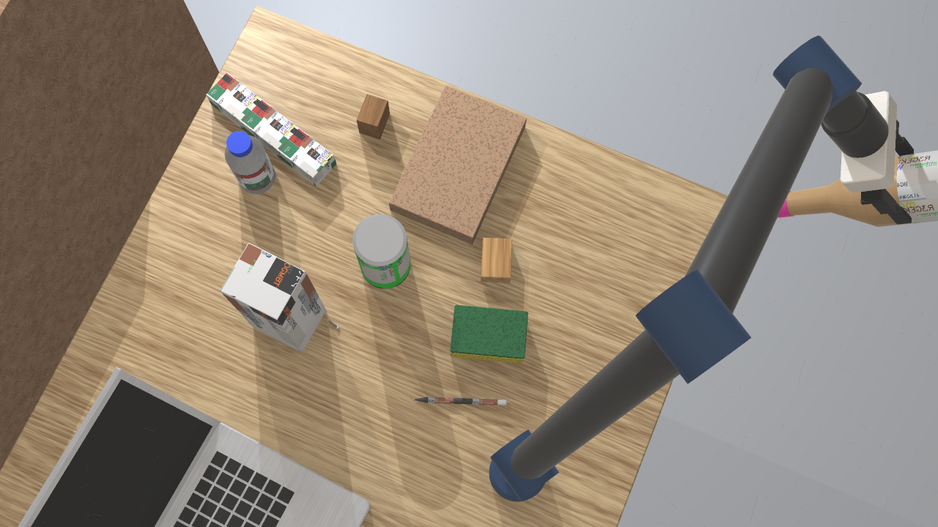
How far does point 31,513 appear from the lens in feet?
3.450

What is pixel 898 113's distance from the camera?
2291 millimetres

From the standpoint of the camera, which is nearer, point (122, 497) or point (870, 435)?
point (122, 497)

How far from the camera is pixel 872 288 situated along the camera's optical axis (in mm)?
2179

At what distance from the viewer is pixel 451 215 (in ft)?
4.331

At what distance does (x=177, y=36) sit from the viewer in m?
1.584

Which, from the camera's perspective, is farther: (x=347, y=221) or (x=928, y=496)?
(x=928, y=496)

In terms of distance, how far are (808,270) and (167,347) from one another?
144.0 cm

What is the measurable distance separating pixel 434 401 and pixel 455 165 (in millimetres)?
314

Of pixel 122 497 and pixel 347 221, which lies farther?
pixel 347 221

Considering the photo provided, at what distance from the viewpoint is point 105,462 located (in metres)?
1.117

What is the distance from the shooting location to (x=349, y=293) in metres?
1.323

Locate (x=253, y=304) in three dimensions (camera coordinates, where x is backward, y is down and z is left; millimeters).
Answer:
(-1116, 45, 239)

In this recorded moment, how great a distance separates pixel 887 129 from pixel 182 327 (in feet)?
2.868

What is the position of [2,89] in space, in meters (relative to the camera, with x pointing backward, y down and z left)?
(-1.206, -0.209, 0.560)

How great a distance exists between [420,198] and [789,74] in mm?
548

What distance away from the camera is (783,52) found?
2.328 meters
